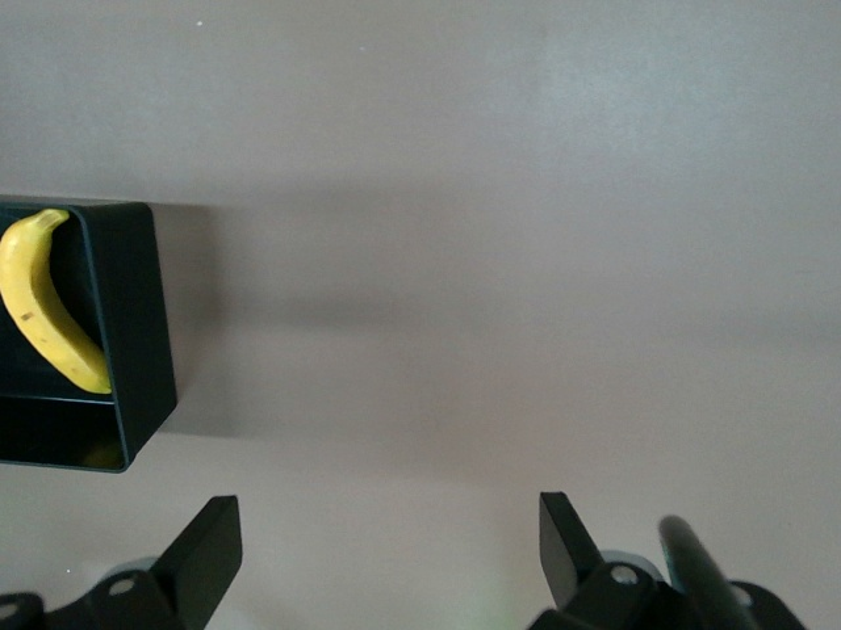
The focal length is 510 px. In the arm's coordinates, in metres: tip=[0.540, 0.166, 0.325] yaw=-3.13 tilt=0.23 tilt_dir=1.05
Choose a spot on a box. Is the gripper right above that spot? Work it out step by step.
Box: at (132, 328)
Where the gripper would land: (450, 270)
Offset right in the picture ~ -0.281 m
Offset up in the picture ~ -0.041 m
Picture right, in the arm's axes = (cos(yaw), sin(yaw)) = (cos(-3.13), sin(-3.13)) = (-1.000, -0.012)
Picture up, in the arm's axes = (-sin(yaw), cos(yaw)) = (0.012, -1.000)
Move = offset right * picture right + offset up * picture up = -0.281 * (-1.000, -0.012) + (-0.041) * (0.012, -1.000) = (0.281, 0.044) m
Target = tip + move = (0.540, 0.166) + (0.281, 0.044) = (0.821, 0.210) m
Distance to move = sqrt(0.281**2 + 0.044**2) = 0.284 m
Lined up (within 0.02 m)? 0.284 >= 0.02, so no
